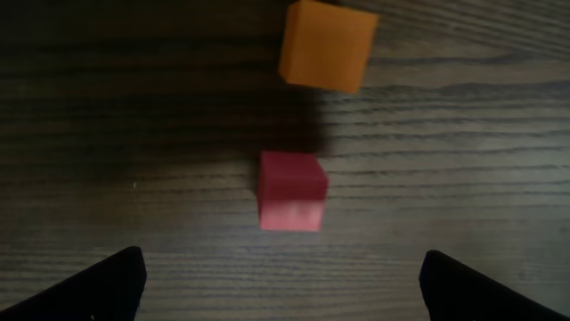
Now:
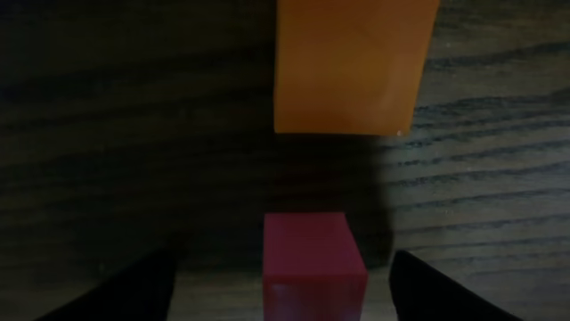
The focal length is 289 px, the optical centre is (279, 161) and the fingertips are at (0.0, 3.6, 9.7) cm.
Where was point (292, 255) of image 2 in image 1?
[282, 169]
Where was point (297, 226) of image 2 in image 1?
[283, 157]
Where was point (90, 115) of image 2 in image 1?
[154, 67]
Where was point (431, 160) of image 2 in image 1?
[372, 122]
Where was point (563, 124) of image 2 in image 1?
[446, 107]
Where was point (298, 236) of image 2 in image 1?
[285, 162]
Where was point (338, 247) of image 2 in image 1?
[310, 168]
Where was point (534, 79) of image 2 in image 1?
[431, 78]
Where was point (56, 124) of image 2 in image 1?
[128, 71]
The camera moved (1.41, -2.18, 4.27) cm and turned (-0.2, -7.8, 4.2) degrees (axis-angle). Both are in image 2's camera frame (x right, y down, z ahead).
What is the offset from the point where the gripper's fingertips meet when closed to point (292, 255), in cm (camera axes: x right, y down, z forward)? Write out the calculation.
Match in image 1: (282, 169)
Lens distortion: small
Corrected for the turn = (282, 169) rotated by (0.2, 7.8, -4.2) degrees = (322, 166)
Disparity in y = 166 − 255 = -89 px
Pixels from centre = 166 − 161 = 5 px
Depth = (focal length × move down − pixels from centre × move ahead) / disparity = (289 × (-2.18) − 5 × 4.27) / (-89) = (-630.02 − 21.35) / (-89) = -651.37 / (-89) = 7.3 cm
Right of the camera = (x − centre x) × depth / focal length = (292 − 279) × 7.3 / 289 = 0.3 cm
Down from the camera = (y − centre y) × depth / focal length = (255 − 161) × 7.3 / 289 = 2.4 cm
Offset = (right, down, depth) − fingertips = (0.3, 2.4, 7.3) − (0.0, 3.6, 9.7) = (0.3, -1.2, -2.4) cm
Would closing now pinch that exact spot? no
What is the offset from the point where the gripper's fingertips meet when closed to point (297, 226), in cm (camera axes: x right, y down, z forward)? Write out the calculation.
Match in image 1: (283, 157)
Lens distortion: small
Corrected for the turn = (283, 157) rotated by (0.2, 7.8, -4.2) degrees = (322, 154)
Disparity in y = 154 − 226 = -72 px
Pixels from centre = 154 − 161 = -7 px
Depth = (focal length × move down − pixels from centre × move ahead) / disparity = (289 × (-2.18) − (-7) × 4.27) / (-72) = (-630.02 − (-29.89)) / (-72) = -600.13 / (-72) = 8.3 cm
Right of the camera = (x − centre x) × depth / focal length = (297 − 279) × 8.3 / 289 = 0.5 cm
Down from the camera = (y − centre y) × depth / focal length = (226 − 161) × 8.3 / 289 = 1.9 cm
Offset = (right, down, depth) − fingertips = (0.5, 1.9, 8.3) − (0.0, 3.6, 9.7) = (0.5, -1.7, -1.4) cm
Would closing now pinch that exact spot? no
